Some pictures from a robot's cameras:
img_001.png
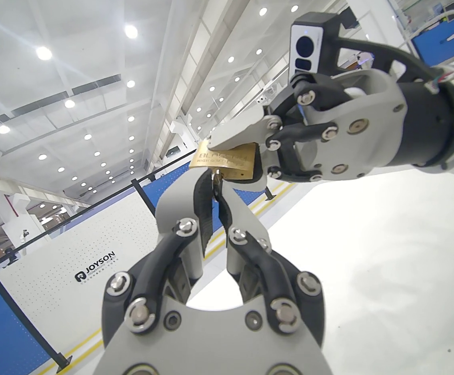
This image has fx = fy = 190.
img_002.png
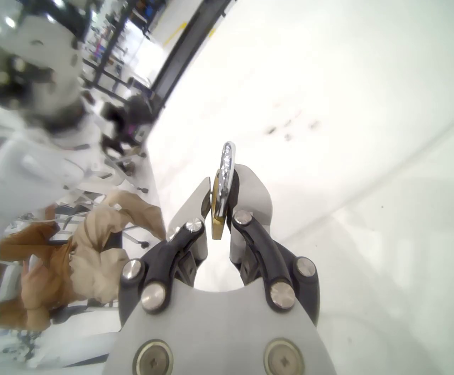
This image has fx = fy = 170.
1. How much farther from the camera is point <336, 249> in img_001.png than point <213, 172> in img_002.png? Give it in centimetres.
13 cm
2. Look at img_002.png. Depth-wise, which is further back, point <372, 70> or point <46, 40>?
point <372, 70>
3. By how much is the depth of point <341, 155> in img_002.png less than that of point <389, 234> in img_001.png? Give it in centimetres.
19 cm
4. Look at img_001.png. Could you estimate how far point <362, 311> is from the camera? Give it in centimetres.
roughly 25 cm
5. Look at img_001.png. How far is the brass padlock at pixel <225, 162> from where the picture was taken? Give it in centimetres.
roughly 14 cm
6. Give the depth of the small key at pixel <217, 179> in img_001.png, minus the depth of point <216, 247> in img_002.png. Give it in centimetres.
-7 cm
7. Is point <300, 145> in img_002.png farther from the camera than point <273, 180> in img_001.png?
no
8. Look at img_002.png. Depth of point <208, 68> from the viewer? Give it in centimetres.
roughly 34 cm
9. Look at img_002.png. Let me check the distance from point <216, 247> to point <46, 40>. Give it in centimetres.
roughly 25 cm
